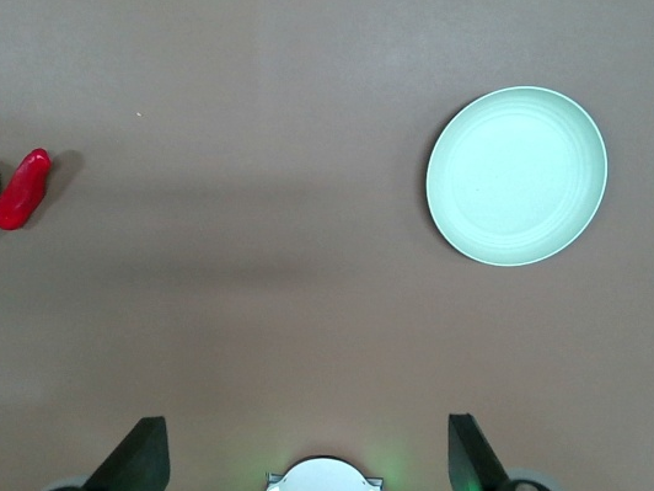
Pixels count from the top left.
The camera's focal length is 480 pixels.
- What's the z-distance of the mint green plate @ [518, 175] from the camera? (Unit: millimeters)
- Maybe 601mm.
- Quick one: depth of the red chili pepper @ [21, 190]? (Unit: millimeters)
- Approximately 613mm.
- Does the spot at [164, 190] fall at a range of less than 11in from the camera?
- no
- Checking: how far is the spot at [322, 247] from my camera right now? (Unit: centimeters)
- The camera is 64.7cm from the spot at [322, 247].
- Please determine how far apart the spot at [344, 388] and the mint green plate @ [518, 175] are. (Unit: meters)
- The distance is about 0.387m.
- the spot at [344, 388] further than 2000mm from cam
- no
